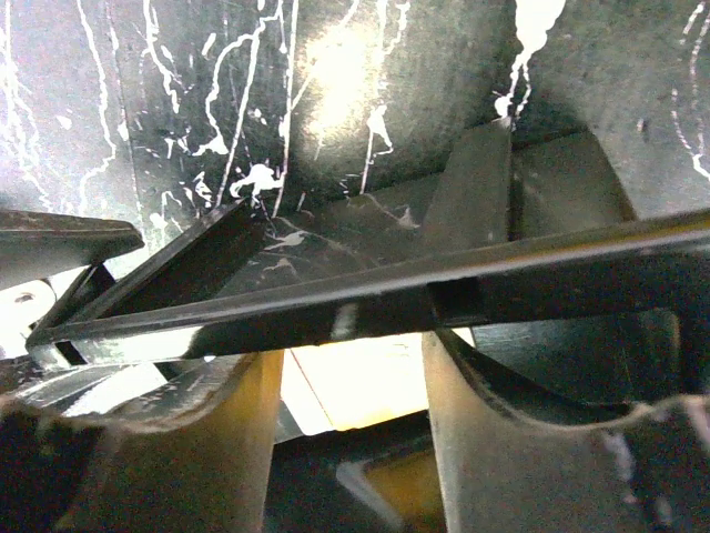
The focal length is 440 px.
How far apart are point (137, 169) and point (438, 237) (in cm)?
13.3

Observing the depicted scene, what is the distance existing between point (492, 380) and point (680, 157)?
0.079 m

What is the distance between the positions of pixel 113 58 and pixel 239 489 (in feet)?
0.460

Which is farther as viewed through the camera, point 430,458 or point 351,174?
point 430,458

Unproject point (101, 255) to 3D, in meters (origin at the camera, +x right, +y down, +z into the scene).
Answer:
(-0.091, -0.005, 0.152)

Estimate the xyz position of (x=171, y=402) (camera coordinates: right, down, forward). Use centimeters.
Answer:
(-3.4, 2.3, 7.7)

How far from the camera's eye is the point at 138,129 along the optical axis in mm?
155

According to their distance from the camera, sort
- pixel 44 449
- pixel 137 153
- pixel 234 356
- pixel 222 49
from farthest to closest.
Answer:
1. pixel 137 153
2. pixel 222 49
3. pixel 234 356
4. pixel 44 449

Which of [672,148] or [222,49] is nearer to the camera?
[672,148]

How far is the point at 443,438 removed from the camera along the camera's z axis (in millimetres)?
106

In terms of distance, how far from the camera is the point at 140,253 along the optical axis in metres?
0.189

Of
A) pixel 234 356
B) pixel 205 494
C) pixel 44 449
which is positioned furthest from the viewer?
pixel 234 356

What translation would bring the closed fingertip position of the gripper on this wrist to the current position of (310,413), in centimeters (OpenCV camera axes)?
(-1.9, 4.0, 3.2)

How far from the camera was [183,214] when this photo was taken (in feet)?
0.560

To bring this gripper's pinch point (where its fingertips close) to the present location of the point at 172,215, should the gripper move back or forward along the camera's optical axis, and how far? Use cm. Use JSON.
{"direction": "forward", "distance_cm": 2.4}

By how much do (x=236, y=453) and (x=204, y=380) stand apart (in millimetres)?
16

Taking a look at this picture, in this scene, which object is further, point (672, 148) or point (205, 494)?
point (672, 148)

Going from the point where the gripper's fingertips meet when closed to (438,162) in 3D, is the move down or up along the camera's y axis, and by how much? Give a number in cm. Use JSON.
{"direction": "up", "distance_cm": 5.2}

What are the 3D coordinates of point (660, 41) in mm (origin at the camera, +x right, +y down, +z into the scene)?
(70, -53, 99)

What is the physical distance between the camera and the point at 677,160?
0.364 feet

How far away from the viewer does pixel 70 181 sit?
0.590 ft

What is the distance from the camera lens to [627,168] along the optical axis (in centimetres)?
11.5

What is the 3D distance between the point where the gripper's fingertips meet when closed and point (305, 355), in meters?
0.028

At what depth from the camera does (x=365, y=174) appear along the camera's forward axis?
0.139 meters

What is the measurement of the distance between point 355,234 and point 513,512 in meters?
0.073

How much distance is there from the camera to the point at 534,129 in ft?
0.384
